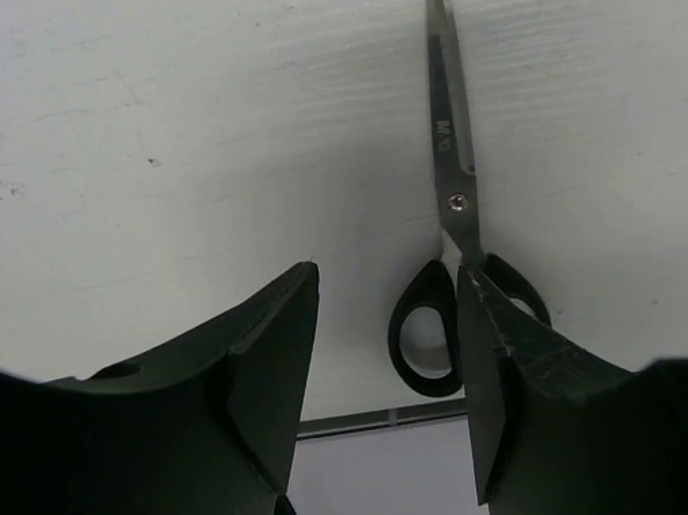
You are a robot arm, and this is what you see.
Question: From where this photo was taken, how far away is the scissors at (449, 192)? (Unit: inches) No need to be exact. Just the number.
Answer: 7

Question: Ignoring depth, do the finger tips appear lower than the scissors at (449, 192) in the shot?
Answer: yes

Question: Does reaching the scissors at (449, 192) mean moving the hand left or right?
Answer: right

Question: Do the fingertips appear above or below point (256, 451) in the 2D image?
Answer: above

